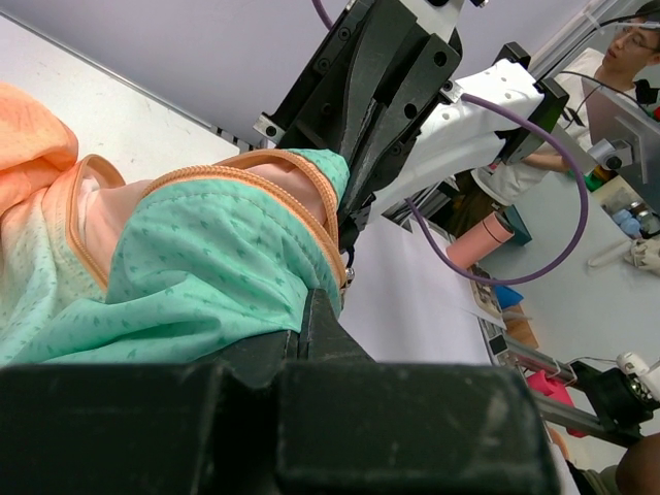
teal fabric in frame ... yes
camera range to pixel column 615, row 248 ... 80 inches
